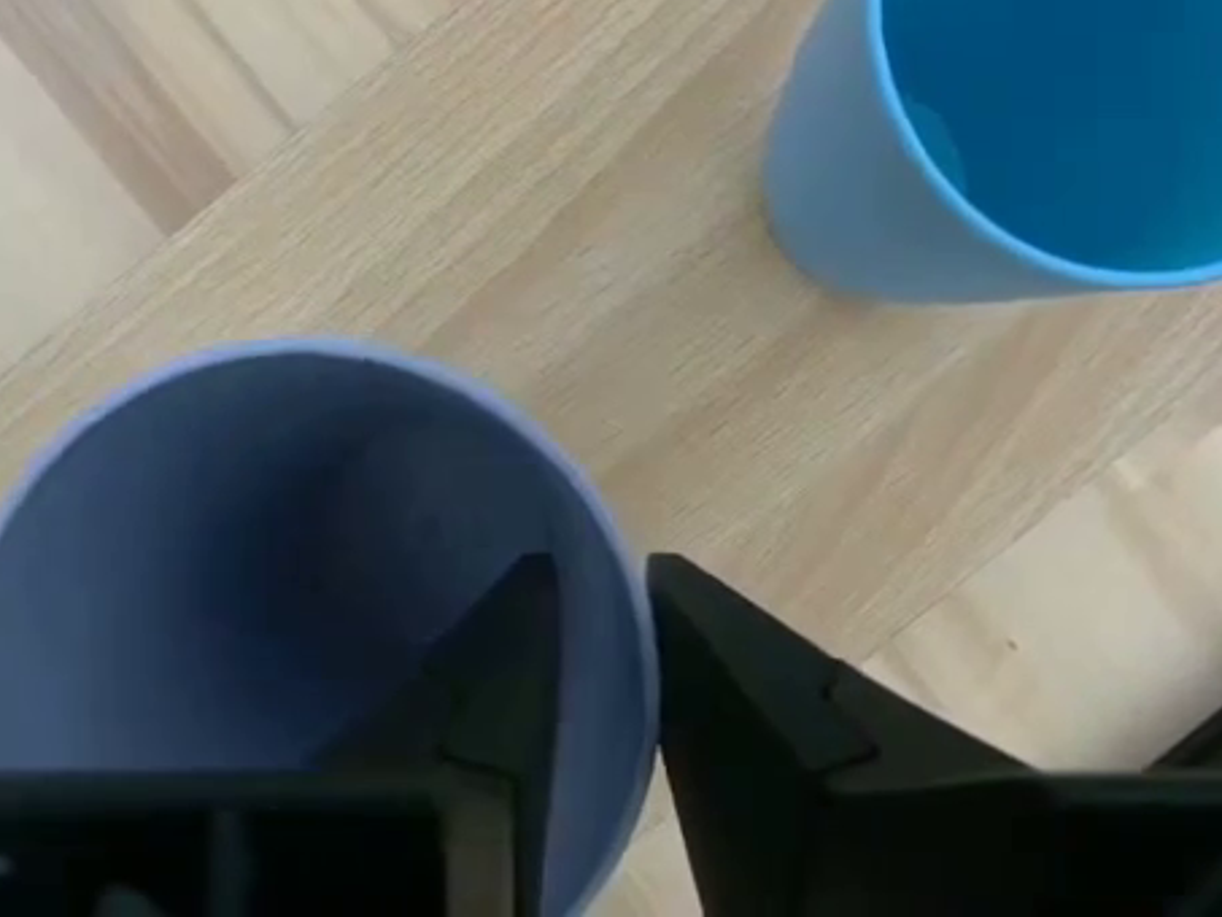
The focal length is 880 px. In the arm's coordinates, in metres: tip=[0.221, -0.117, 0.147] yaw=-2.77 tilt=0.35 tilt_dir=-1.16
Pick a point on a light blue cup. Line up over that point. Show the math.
Light blue cup: pixel (1085, 117)
Going straight down, the gripper lands at: (580, 507)
Offset right in the picture ≈ 0.101 m
Offset up in the picture ≈ 0.084 m
Picture right, in the arm's axes = (cos(yaw), sin(yaw)) = (cos(-2.77), sin(-2.77)) = (-0.932, -0.363)
Picture up, in the arm's axes = (-sin(yaw), cos(yaw)) = (0.363, -0.932)
Move = offset right × picture right + offset up × picture up = 0.101 × (-0.932, -0.363) + 0.084 × (0.363, -0.932) = (-0.064, -0.115) m
New position = tip + move = (0.221, -0.117) + (-0.064, -0.115) = (0.157, -0.232) m
Length of the move = √((-0.064)² + (-0.115)²) = 0.132 m
Lined up already (within 0.02 m)? 0.132 ≥ 0.02, so no
